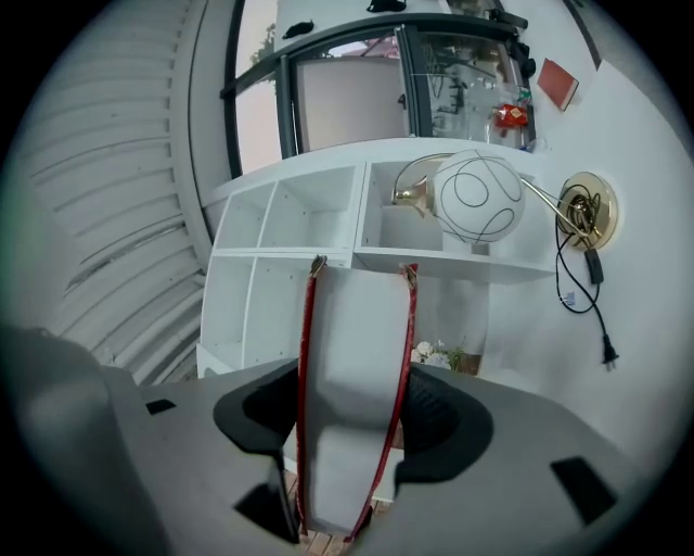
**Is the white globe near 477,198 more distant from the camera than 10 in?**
no

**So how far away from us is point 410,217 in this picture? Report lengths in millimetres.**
667 mm

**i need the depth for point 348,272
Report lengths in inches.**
3.8 in

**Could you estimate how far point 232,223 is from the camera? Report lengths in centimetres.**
67.4 cm

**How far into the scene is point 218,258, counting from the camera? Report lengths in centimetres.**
63.5 cm

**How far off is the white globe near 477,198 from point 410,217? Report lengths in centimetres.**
54.5 cm

